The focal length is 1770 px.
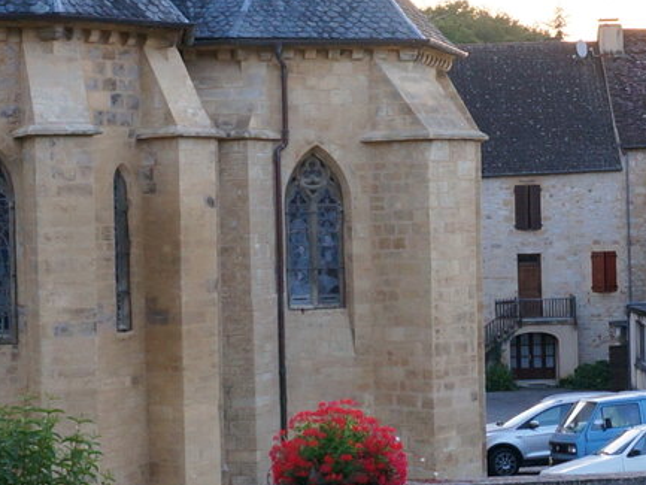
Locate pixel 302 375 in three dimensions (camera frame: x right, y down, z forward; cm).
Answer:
(-25, 162, 2163)

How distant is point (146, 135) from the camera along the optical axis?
19409 mm

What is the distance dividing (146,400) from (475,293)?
4.74m

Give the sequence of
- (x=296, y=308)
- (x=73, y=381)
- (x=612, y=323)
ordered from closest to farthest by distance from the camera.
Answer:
(x=73, y=381) → (x=296, y=308) → (x=612, y=323)

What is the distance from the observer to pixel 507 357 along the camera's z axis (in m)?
44.5

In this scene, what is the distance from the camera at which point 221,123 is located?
69.1ft

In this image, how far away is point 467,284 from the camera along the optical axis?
2207 centimetres

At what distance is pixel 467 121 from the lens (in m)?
22.6

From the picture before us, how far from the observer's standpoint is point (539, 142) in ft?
147

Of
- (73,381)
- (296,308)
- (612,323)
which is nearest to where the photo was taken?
(73,381)

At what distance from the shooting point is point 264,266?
68.1ft

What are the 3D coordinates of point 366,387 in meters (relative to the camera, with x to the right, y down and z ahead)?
(0.53, 1.78, 21.80)

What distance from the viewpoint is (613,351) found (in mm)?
43378

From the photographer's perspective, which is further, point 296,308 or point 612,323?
point 612,323

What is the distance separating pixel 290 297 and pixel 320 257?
0.64m

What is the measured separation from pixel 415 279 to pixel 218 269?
2.75m

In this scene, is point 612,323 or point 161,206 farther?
point 612,323

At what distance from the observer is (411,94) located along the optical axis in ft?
71.0

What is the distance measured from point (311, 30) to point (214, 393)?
4.57 meters

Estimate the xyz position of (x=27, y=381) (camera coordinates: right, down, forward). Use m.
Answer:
(-3.07, 1.44, 18.41)

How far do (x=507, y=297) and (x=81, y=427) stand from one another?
89.3ft

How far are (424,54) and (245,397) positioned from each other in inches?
193
